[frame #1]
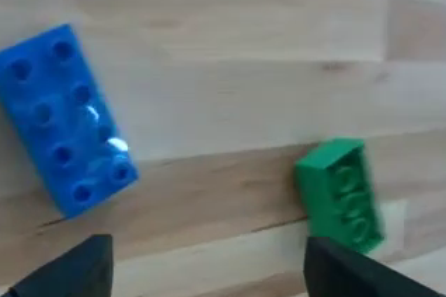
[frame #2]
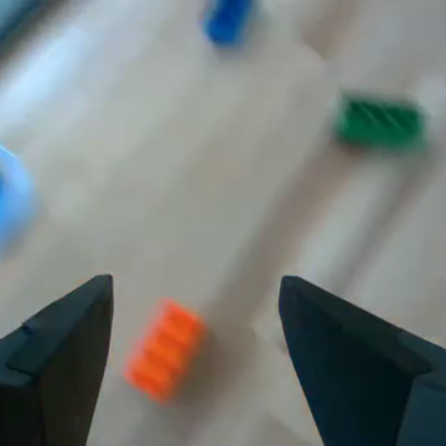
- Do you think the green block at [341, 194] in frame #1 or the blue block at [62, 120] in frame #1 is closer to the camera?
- the blue block
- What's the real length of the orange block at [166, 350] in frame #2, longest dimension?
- 2.6 inches
